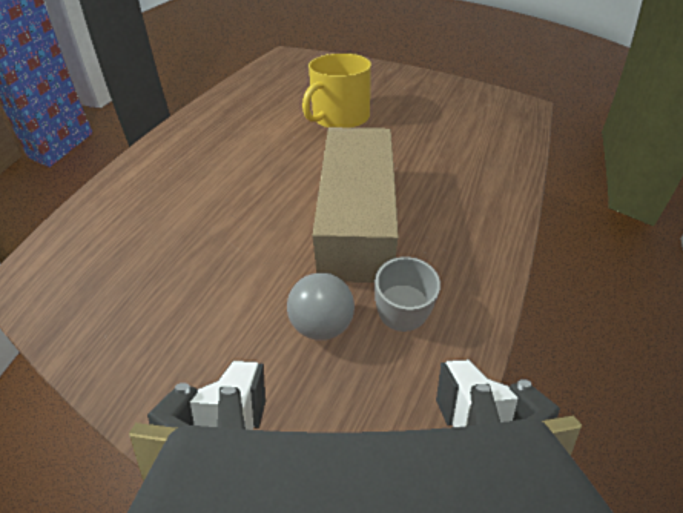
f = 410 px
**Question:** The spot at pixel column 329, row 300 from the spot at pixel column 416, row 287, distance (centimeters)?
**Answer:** 10.0

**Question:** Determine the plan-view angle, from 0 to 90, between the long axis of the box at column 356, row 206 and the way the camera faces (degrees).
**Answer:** 5

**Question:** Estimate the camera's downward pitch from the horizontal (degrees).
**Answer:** 49

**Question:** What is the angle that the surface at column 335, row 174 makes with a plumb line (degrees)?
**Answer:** 90

